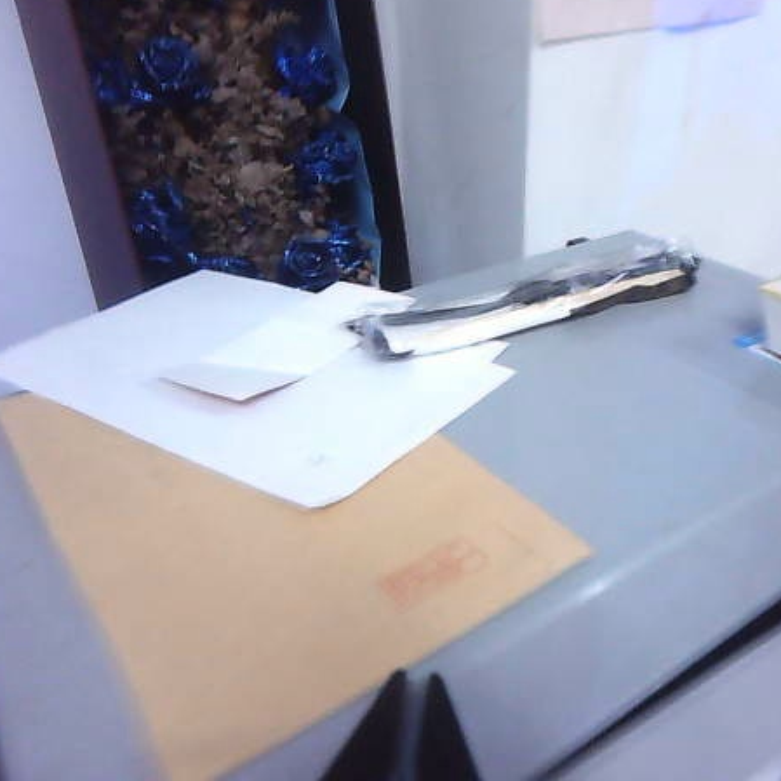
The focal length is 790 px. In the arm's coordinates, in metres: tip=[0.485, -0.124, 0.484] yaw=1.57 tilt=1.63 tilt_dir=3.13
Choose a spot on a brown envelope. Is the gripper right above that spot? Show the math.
Brown envelope: pixel (251, 580)
Where the gripper would land: below the picture
Offset right in the picture: about -0.074 m
Offset up in the picture: about 0.134 m
Picture right, in the arm's axes = (cos(yaw), sin(yaw)) = (cos(1.57), sin(1.57)) = (0.001, 1.000)
Picture up, in the arm's axes = (-sin(yaw), cos(yaw)) = (-1.000, 0.001)
Move = offset right * picture right + offset up * picture up = -0.074 * (0.001, 1.000) + 0.134 * (-1.000, 0.001) = (-0.134, -0.074) m
Goal = tip + move = (0.485, -0.124) + (-0.134, -0.074) = (0.351, -0.198) m
Length of the move = sqrt((-0.134)^2 + (-0.074)^2) = 0.153 m
Lined up (within 0.02 m)? 0.153 >= 0.02, so no
